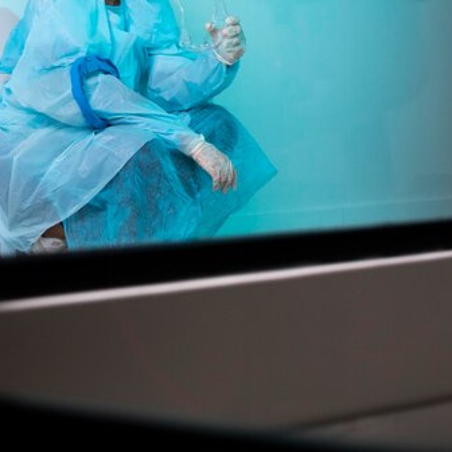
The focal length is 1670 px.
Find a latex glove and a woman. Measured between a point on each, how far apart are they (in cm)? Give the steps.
Latex glove: pixel (215, 166), depth ≈ 401.3 cm
Woman: pixel (112, 105), depth ≈ 389.9 cm
Offset in the image plane ≈ 29.1 cm
Depth offset = 401.3 - 389.9 = 11.4 cm
Distance = √(offset in the image plane² + depth offset²) = √(29.1² + 11.4²) = 31.3 cm
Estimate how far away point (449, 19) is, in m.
4.052
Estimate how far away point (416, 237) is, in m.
3.237
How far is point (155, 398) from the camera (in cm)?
276.1
